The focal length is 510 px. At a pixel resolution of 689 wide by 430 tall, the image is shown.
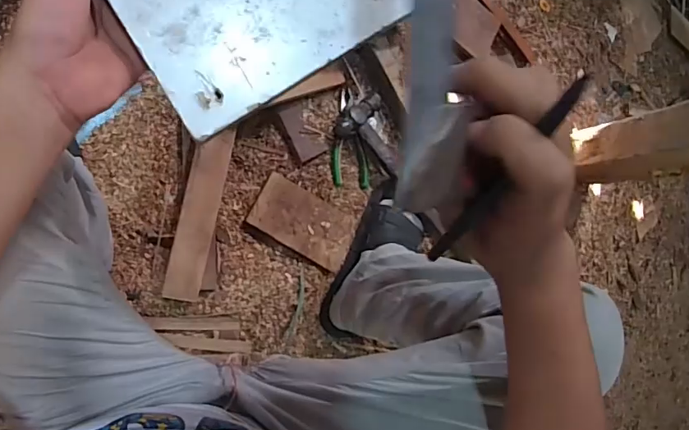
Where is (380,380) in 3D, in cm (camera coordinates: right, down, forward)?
(4.3, 16.3, 48.5)

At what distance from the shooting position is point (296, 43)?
28.9 cm

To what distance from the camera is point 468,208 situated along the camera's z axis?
0.256 meters

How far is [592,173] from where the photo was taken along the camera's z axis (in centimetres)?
91.0

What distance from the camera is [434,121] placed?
0.194 meters

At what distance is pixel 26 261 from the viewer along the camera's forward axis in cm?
31.5

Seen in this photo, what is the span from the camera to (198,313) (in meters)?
0.807

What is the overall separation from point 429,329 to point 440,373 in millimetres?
162

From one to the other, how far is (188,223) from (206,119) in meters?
0.505

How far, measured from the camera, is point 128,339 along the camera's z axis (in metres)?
0.429

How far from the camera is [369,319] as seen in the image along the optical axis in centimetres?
75.5

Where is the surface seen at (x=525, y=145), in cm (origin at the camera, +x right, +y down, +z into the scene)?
(7.6, -2.5, 19.7)

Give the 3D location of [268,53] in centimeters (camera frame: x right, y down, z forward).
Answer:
(-4.3, -9.4, 28.4)

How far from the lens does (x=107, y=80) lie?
0.852ft
